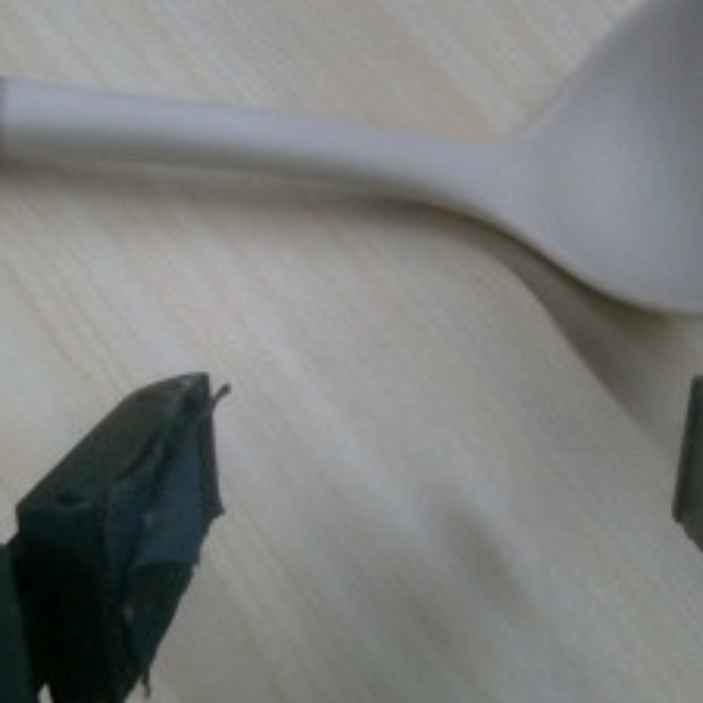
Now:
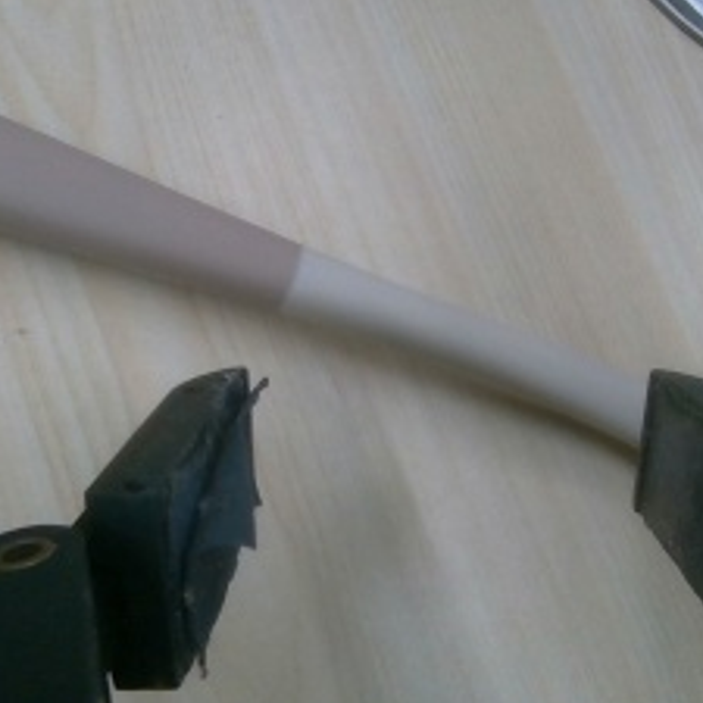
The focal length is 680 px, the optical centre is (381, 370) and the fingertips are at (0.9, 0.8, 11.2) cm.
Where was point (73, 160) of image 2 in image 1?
out of view
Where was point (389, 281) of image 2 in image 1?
[123, 93]
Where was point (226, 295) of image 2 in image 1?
out of view
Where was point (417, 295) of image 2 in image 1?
[159, 100]
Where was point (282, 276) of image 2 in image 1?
out of view
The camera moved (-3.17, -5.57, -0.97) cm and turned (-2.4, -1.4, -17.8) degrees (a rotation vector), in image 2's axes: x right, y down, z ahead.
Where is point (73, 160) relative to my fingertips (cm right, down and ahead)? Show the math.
Same point in image 1: out of view, so can't triangulate
Depth ~ 13.4 cm
Right of the camera = (x - centre x) * depth / focal length = (73 - 381) * 13.4 / 680 = -6.1 cm
Down from the camera = (y - centre y) * depth / focal length = (160 - 370) * 13.4 / 680 = -4.1 cm
Offset = (right, down, depth) - fingertips = (-6.1, -4.1, 13.4) - (0.9, 0.8, 11.2) = (-7.0, -4.9, 2.2) cm
Between the fingers? no
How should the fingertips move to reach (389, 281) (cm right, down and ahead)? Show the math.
Same point in image 1: (123, 93)
Lens distortion: small
Corrected for the turn = (123, 93) rotated by (2.4, 1.4, 17.8) degrees = (239, -3)
Parallax in y = -3 - 281 = -284 px
Pixels from centre = -3 - 370 = -373 px
Depth = (focal length * move down - pixels from centre * move ahead) / parallax = (680 * (-5.57) - (-373) * (-0.97)) / (-284) = (-3787.6 - 361.81) / (-284) = -4149.41 / (-284) = 14.6 cm
Right of the camera = (x - centre x) * depth / focal length = (389 - 381) * 14.6 / 680 = 0.2 cm
Down from the camera = (y - centre y) * depth / focal length = (281 - 370) * 14.6 / 680 = -1.9 cm
Offset = (right, down, depth) - fingertips = (0.2, -1.9, 14.6) - (0.9, 0.8, 11.2) = (-0.7, -2.7, 3.4) cm
Between the fingers? no
